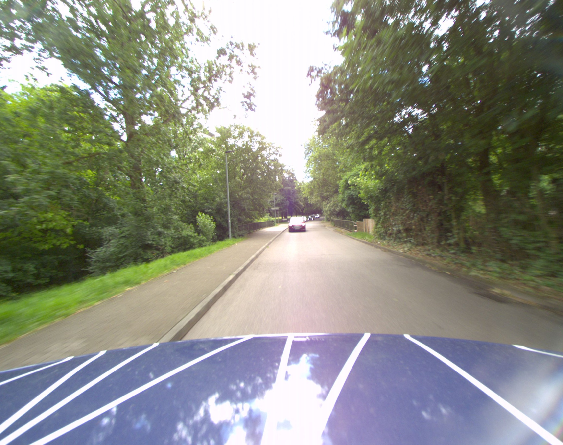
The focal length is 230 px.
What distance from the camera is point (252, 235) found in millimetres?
20809

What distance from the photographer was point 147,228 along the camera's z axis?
1227 cm

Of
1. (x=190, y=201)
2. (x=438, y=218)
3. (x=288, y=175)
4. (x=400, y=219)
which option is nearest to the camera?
(x=438, y=218)

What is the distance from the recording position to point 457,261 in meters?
6.47

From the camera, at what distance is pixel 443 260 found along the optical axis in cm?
665

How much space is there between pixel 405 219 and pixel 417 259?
93.9 inches

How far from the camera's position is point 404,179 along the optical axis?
328 inches

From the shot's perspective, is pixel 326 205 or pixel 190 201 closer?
pixel 190 201

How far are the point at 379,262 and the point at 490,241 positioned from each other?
3231 mm

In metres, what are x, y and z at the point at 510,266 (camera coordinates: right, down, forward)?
(5.61, 1.06, 5.26)

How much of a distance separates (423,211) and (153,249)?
12.7 m

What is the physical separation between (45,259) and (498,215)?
23.3 metres

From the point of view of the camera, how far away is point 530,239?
4850mm

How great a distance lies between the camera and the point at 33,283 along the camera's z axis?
14449mm

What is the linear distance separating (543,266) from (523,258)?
0.74 meters

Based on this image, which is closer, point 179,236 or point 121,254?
point 121,254

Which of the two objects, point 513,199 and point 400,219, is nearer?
point 513,199

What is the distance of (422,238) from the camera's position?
334 inches

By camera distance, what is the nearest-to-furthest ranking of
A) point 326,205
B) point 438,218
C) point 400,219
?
1. point 438,218
2. point 400,219
3. point 326,205

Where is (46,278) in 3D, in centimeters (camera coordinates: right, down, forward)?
(-1526, 362, 1542)

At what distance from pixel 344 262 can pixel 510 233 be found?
451cm

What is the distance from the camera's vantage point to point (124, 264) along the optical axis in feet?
37.4

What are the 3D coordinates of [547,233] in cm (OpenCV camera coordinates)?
(607, 25, 485)
